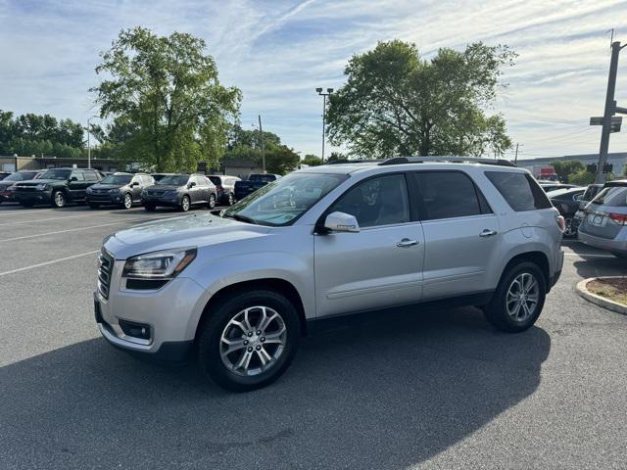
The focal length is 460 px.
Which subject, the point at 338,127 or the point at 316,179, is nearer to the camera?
the point at 316,179

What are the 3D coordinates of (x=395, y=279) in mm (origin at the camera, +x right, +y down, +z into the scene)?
(742, 404, 4207)

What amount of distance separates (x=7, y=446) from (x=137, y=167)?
39676 millimetres

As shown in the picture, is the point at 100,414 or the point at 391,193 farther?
the point at 391,193

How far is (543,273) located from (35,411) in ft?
16.5

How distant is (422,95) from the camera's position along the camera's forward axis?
35.7 m

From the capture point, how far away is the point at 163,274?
3412mm

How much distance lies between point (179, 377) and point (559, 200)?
13.1m

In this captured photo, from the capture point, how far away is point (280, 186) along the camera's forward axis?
16.1 ft

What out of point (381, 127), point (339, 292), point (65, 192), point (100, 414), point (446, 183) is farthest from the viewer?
point (381, 127)

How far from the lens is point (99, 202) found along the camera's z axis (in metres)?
20.8

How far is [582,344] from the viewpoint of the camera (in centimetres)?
482

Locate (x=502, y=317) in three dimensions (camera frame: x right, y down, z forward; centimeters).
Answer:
(203, 89, 498)

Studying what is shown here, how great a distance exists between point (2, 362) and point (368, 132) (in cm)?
3657

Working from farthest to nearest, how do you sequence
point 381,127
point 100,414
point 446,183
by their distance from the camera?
1. point 381,127
2. point 446,183
3. point 100,414

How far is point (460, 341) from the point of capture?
15.9 feet

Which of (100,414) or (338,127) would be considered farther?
(338,127)

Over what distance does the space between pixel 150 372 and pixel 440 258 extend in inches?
111

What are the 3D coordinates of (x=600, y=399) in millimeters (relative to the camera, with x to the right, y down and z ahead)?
(2237, 1289, 3621)

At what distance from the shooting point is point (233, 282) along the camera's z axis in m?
3.50

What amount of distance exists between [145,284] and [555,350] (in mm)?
3942

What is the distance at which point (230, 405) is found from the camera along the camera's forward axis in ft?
11.3

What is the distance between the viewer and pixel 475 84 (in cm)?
3597
